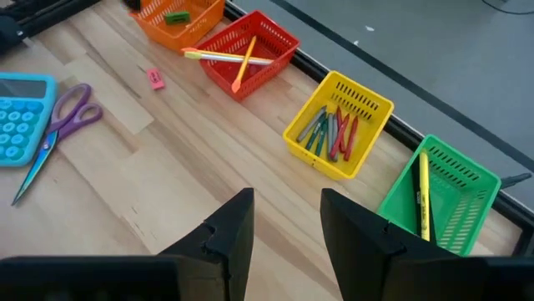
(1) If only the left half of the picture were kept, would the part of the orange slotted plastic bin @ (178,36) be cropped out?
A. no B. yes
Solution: A
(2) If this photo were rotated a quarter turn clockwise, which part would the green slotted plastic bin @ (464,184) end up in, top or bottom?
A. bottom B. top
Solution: A
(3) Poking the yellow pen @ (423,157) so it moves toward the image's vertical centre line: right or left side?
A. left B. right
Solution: B
